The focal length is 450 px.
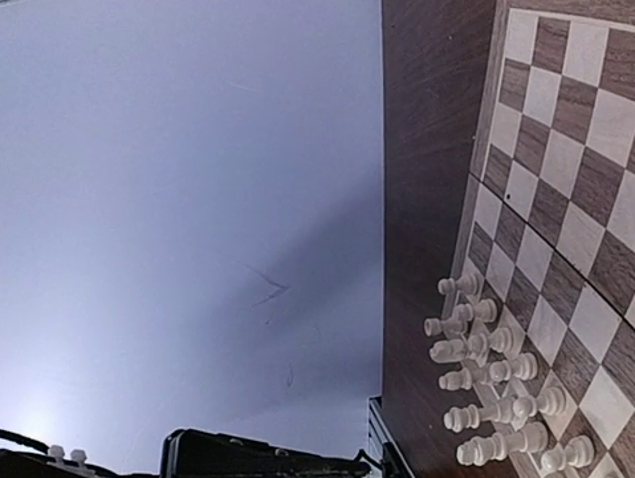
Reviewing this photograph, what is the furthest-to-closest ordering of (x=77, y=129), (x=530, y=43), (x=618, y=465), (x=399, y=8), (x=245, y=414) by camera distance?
1. (x=245, y=414)
2. (x=77, y=129)
3. (x=399, y=8)
4. (x=530, y=43)
5. (x=618, y=465)

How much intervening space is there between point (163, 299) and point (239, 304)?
0.401 feet

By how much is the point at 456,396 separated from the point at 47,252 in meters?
0.639

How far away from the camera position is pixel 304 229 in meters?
0.691

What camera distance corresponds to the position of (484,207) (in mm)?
298

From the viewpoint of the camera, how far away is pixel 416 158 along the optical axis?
50.1cm

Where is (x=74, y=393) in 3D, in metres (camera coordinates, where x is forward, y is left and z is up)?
(0.691, 0.436, -0.268)

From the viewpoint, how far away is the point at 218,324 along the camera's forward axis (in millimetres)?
701

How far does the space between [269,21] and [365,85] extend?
0.180 meters

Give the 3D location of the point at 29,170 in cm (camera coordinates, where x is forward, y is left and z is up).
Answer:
(61.8, 46.2, 11.3)

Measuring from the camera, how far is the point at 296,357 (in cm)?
72.4

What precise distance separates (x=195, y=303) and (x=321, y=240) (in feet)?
0.729

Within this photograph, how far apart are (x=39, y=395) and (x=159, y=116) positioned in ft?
1.768

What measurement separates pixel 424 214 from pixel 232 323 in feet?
1.221

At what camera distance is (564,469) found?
19.9cm

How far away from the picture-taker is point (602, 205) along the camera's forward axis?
0.179 metres

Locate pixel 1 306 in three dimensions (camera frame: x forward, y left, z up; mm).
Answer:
(647, 551, -108)

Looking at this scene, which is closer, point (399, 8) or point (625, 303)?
point (625, 303)

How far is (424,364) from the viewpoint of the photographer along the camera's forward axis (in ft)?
1.612

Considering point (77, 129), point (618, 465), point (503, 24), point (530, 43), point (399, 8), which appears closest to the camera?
point (618, 465)

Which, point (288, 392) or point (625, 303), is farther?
point (288, 392)

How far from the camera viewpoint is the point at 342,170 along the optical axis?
68.3cm

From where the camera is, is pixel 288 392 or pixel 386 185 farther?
pixel 288 392
